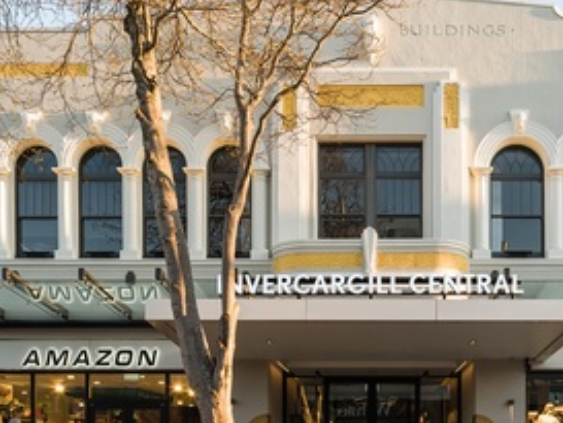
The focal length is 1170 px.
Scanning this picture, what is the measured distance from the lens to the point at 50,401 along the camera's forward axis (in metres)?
23.5

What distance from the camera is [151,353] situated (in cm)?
2308

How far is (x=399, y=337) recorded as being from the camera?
1966cm

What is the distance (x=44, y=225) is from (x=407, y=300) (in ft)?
28.7

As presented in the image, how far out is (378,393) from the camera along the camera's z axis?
24311 mm

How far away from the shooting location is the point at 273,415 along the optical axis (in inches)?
910

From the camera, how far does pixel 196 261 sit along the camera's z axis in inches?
897

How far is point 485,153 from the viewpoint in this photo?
74.1 feet

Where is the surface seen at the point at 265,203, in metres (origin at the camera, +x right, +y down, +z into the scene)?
(-0.31, -0.16, 22.80)

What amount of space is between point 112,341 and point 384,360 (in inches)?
210

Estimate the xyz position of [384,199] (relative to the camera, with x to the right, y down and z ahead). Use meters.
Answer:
(1.99, -0.24, 22.45)

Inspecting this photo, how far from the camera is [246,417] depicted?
74.1 ft

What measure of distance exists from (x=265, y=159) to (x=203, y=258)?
2278 millimetres

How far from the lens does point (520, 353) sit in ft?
69.6

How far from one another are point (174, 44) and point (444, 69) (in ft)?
24.3

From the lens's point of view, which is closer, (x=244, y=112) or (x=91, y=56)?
(x=244, y=112)

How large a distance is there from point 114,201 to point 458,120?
275 inches

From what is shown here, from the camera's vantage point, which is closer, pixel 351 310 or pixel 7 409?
pixel 351 310

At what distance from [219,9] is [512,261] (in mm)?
9276

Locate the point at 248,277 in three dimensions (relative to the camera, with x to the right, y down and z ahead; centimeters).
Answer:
(-55, 112, 1995)

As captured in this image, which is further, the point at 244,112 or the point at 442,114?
the point at 442,114
